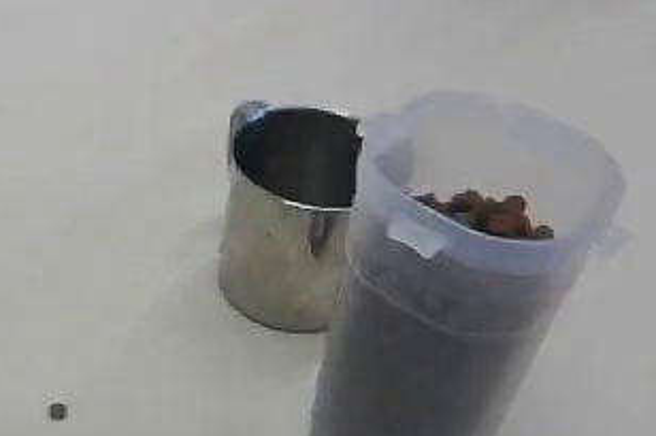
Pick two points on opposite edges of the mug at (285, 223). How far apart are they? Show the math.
Actual size: about 11.2 cm
Edge pixels: (275, 329), (297, 107)
Size in pixels = sqrt((297 - 275)^2 + (329 - 107)^2) = 223 px
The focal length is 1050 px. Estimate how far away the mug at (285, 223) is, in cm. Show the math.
Distance from the camera = focal length * actual size / size in pixels = 1050 * 11.2 / 223 = 52.7 cm
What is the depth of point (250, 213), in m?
0.492
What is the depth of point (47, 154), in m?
0.641
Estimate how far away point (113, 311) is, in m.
0.538
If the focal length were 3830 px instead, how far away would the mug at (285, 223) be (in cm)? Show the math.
Distance from the camera = focal length * actual size / size in pixels = 3830 * 11.2 / 223 = 192.4 cm
